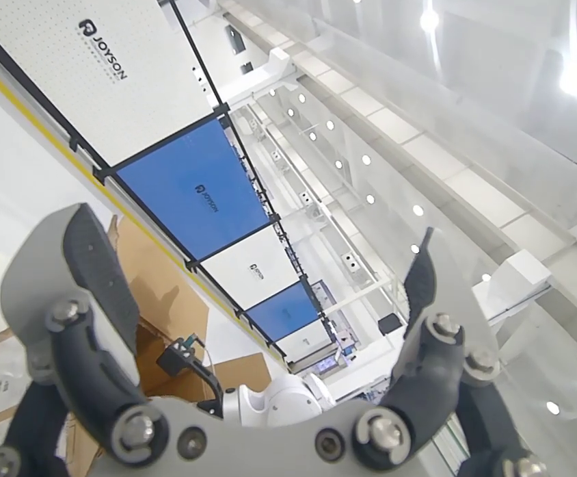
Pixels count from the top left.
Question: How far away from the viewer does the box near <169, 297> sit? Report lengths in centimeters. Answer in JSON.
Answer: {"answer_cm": 56.7}

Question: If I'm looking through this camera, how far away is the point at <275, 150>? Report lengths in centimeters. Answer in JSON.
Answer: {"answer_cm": 855.9}

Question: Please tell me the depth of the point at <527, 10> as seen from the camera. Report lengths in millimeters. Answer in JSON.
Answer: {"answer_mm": 4045}

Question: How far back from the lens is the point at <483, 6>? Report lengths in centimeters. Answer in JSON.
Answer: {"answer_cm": 444.4}

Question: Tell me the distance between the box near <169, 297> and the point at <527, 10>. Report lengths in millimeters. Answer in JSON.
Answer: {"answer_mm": 5697}

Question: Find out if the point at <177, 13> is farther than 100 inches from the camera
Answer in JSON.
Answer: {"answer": false}

